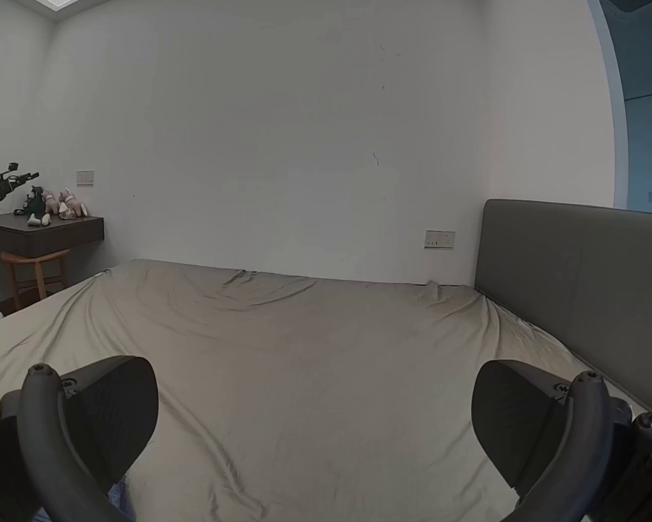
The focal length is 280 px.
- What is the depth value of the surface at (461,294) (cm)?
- Roughly 135.6 centimeters from the viewpoint.
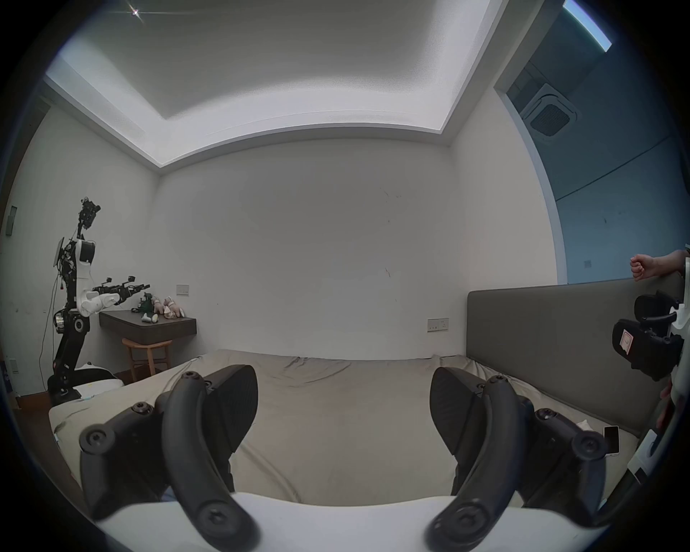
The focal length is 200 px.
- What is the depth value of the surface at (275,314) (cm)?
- Roughly 145.9 centimeters from the viewpoint.
